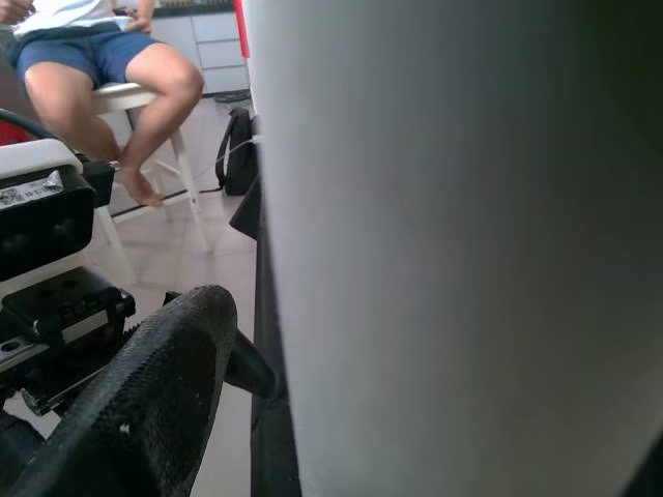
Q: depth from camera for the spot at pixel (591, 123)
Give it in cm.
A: Approximately 8.8 centimetres.
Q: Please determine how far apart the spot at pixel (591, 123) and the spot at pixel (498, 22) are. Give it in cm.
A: Around 3.0 centimetres.
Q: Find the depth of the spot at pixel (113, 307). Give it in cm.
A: 19.0 centimetres, roughly.
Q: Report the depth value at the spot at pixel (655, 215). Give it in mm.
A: That's 90 millimetres.
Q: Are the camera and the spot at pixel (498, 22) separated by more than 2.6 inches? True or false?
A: True.
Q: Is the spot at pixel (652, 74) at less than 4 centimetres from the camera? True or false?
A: False.
